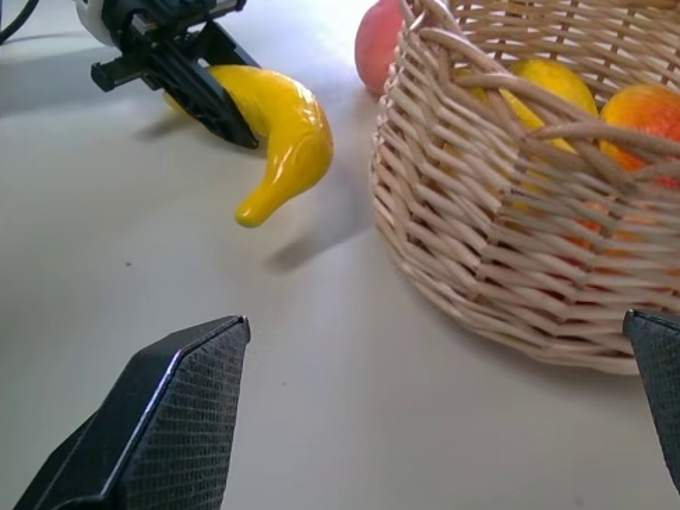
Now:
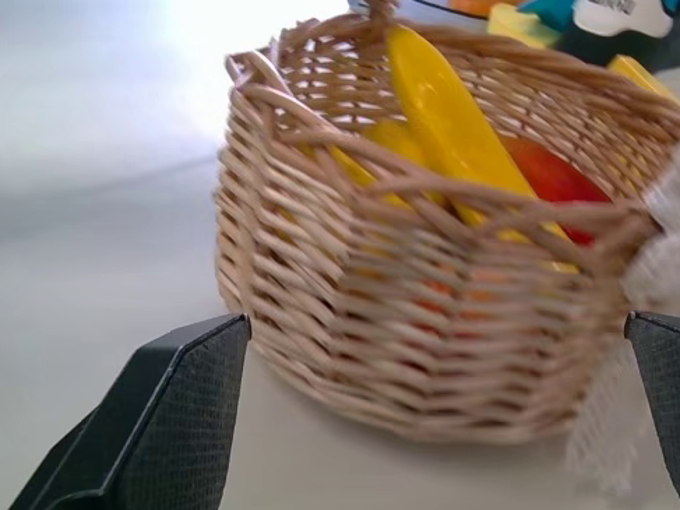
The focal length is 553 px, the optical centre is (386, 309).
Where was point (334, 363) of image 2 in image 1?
[478, 287]
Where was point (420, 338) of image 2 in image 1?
[564, 270]
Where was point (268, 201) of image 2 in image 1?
[437, 137]
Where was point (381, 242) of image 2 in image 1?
[542, 180]
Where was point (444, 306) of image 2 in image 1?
[592, 243]
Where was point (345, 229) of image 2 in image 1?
[510, 167]
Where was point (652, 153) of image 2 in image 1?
out of view
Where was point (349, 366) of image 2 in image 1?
[493, 290]
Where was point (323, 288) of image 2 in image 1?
[480, 218]
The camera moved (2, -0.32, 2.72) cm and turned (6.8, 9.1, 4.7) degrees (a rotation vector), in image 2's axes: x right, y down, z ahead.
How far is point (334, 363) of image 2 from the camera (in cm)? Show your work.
Match in image 1: (478, 287)
Lens distortion: small
With the camera's turn undone = (478, 287) rotated by (-6.8, -9.1, -4.7) degrees = (390, 349)
Disparity in x = 390 − 334 = 56 px
Pixels from centre = 390 − 386 = 4 px
Depth = (focal length × move right − pixels from centre × move ahead) ÷ disparity = (553 × 2 − 4 × 2.72) ÷ 56 = (1106 − 10.88) ÷ 56 = 1095.12 ÷ 56 = 19.6 cm
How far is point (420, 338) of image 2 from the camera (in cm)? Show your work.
Match in image 1: (564, 270)
Lens distortion: small
With the camera's turn undone = (564, 270) rotated by (-6.8, -9.1, -4.7) degrees = (470, 326)
Disparity in x = 470 − 420 = 50 px
Pixels from centre = 470 − 386 = 84 px
Depth = (focal length × move right − pixels from centre × move ahead) ÷ disparity = (553 × 2 − 84 × 2.72) ÷ 50 = (1106 − 228.48) ÷ 50 = 877.52 ÷ 50 = 17.6 cm
